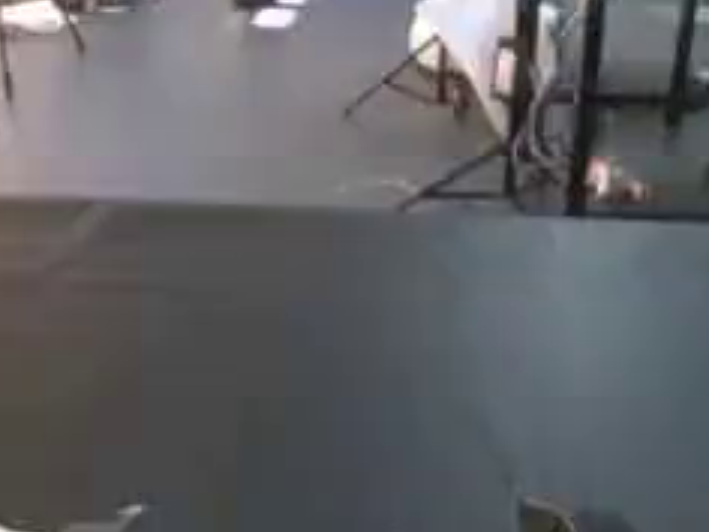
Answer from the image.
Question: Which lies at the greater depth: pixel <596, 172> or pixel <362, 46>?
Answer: pixel <362, 46>

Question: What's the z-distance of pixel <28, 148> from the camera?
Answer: 3.21 m

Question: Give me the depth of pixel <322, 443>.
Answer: 0.39 m

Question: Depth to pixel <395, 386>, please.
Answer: 0.43 m

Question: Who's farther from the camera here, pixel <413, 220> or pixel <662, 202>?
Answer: pixel <662, 202>

